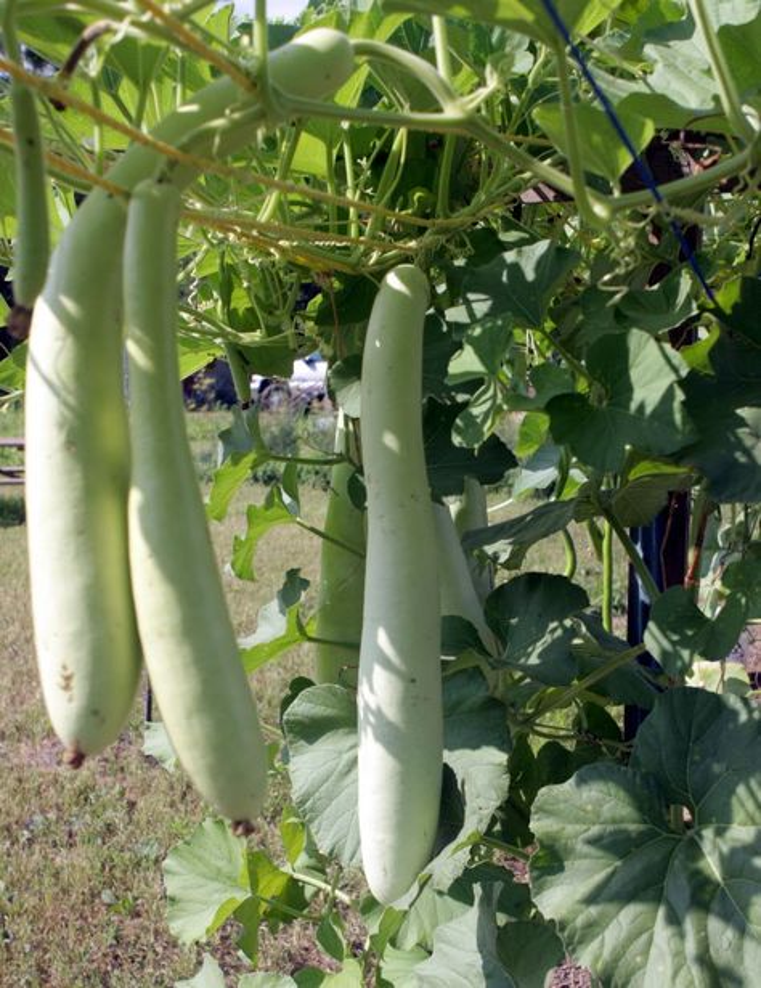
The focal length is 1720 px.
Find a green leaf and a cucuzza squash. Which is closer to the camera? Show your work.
Green leaf: pixel (337, 765), depth ≈ 189.5 cm
Cucuzza squash: pixel (97, 421), depth ≈ 116.5 cm
Depths: 116.5 < 189.5
Closer to the camera: cucuzza squash
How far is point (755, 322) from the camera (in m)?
1.744
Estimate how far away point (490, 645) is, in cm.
193.2
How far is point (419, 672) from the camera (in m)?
1.430
